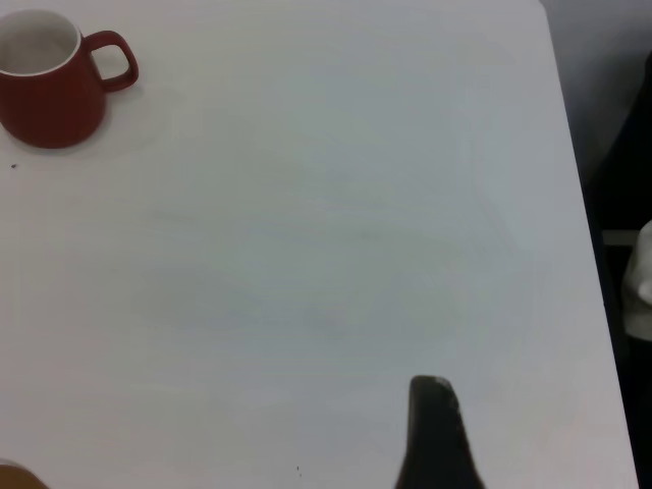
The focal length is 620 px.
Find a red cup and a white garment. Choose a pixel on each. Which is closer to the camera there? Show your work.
Red cup: pixel (53, 87), depth ≈ 48.7 cm
White garment: pixel (637, 282), depth ≈ 76.0 cm
Compare the depths: 48.7 < 76.0
Closer: red cup
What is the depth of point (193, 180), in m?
0.550
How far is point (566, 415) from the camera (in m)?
0.473
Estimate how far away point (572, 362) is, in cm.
49.5
